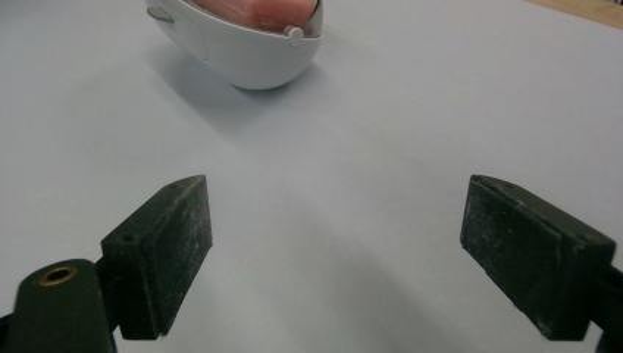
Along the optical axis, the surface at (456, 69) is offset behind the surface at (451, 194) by 0.057 meters.
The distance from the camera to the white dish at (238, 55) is 0.170 meters.
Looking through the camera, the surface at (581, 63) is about 0.210 meters away.
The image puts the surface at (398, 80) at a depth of 0.216 meters.
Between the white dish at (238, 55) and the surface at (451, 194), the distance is 0.132 meters.
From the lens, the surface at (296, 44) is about 0.175 meters away.
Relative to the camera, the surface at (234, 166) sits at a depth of 0.182 meters.
